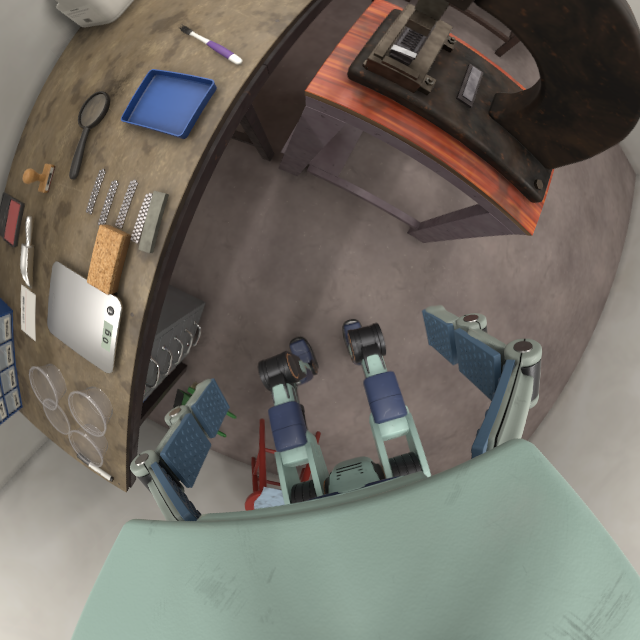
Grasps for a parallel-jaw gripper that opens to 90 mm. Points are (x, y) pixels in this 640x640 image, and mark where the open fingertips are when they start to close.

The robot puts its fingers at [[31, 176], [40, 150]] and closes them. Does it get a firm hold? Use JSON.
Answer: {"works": false, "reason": "slips"}

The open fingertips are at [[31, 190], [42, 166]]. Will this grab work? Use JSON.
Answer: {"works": true}

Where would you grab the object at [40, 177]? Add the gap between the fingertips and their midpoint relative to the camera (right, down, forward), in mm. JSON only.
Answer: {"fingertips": [[35, 165], [36, 187]], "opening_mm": 52, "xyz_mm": [-568, -288, 280]}

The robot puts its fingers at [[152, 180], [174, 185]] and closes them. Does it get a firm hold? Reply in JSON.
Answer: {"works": false, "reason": "misses"}

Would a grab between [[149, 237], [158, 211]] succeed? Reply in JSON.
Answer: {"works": false, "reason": "too_narrow"}

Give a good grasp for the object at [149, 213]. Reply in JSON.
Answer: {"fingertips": [[143, 219], [165, 225]]}

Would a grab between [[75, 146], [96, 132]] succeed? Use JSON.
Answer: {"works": true}

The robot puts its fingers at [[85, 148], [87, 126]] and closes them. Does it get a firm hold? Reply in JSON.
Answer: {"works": false, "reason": "too_narrow"}

